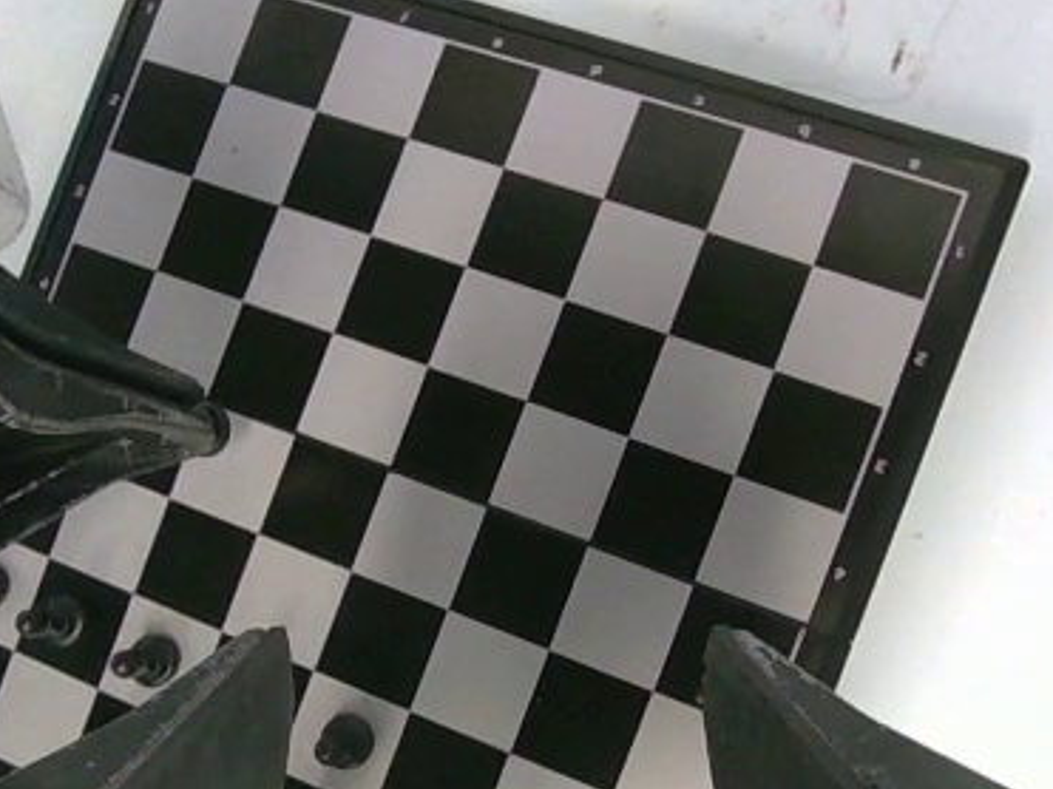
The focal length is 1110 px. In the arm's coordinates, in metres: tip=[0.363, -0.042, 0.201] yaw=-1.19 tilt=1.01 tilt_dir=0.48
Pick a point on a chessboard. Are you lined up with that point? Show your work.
Chessboard: at (577, 333)
Spot straight below the gripper: (595, 653)
Error right in the picture ≈ -0.004 m
Error up in the picture ≈ 0.091 m
Picture right, in the arm's axes = (cos(yaw), sin(yaw)) = (cos(-1.19), sin(-1.19)) = (0.372, -0.928)
Picture up, in the arm's axes = (-sin(yaw), cos(yaw)) = (0.928, 0.372)
Move = error right * picture right + error up * picture up = -0.004 * (0.372, -0.928) + 0.091 * (0.928, 0.372) = (0.083, 0.038) m
Target = tip + move = (0.363, -0.042) + (0.083, 0.038) = (0.446, -0.004) m
Distance to move = sqrt(0.083^2 + 0.038^2) = 0.091 m
Lined up (within 0.02 m)? 0.091 >= 0.02, so no
